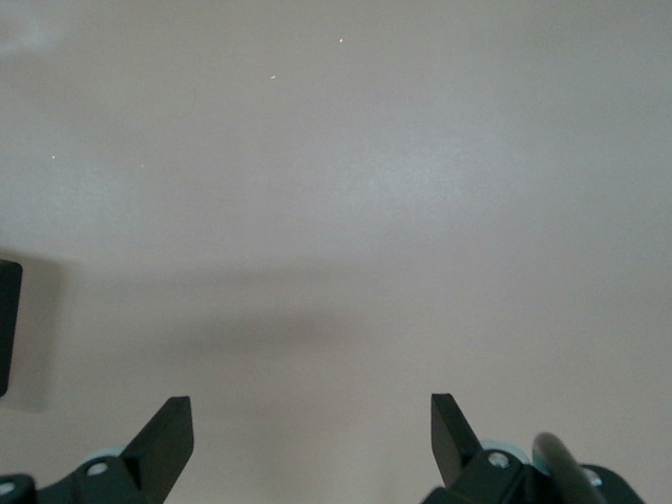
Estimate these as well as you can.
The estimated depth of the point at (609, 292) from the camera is 61.9 centimeters.
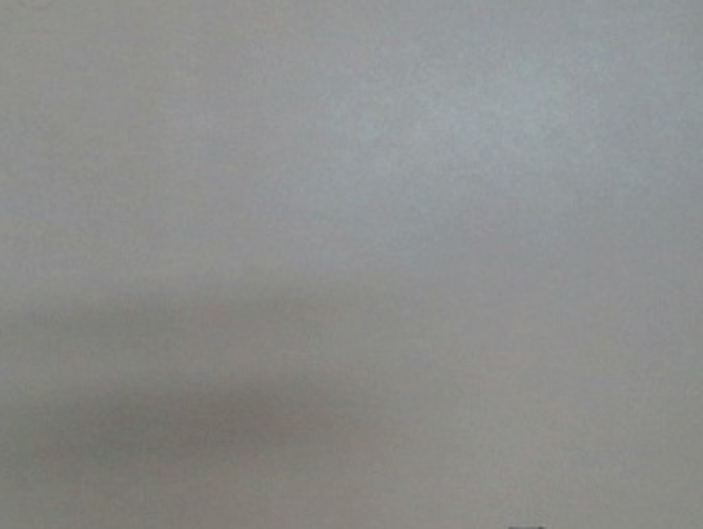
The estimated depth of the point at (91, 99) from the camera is 61.4 centimeters.
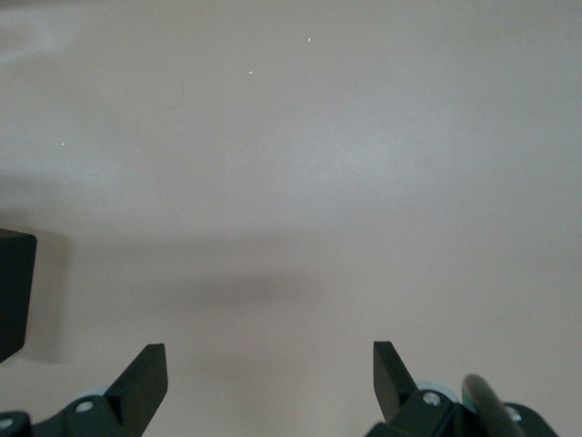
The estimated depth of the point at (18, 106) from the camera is 62.9 centimeters.
